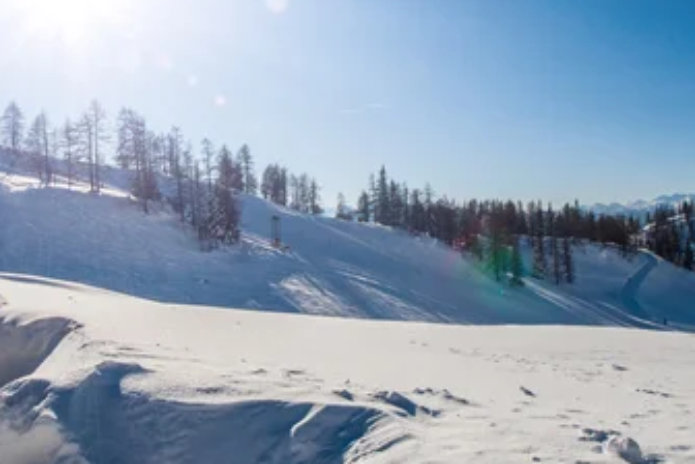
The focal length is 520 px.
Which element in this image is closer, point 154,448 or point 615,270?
point 154,448

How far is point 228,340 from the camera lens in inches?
404

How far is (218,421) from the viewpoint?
5288 millimetres

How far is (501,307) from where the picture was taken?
160 ft

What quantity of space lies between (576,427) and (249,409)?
3493 millimetres

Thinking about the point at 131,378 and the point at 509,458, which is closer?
the point at 509,458

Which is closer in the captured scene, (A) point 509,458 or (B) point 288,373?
(A) point 509,458

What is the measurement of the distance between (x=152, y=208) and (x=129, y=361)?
53380 millimetres

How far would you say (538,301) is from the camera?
53430 millimetres

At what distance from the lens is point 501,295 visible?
53174mm

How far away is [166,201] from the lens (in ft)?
202

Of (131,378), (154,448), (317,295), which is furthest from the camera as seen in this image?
(317,295)

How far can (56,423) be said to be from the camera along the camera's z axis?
5218mm

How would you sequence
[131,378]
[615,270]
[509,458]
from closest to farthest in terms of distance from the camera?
[509,458] → [131,378] → [615,270]

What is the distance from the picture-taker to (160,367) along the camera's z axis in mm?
6473

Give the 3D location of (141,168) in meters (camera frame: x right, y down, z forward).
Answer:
(-25.91, -8.00, 68.27)

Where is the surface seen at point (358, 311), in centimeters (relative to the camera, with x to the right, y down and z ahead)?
(99, 584, 3805)

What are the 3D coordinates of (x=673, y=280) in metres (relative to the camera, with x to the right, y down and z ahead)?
(44.28, 6.68, 67.58)

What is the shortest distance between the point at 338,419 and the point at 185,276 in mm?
35387

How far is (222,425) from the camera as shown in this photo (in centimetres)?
524

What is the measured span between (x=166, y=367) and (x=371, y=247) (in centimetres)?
5667

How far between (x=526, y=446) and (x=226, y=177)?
69.7 meters

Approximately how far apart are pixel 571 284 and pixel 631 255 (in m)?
18.3
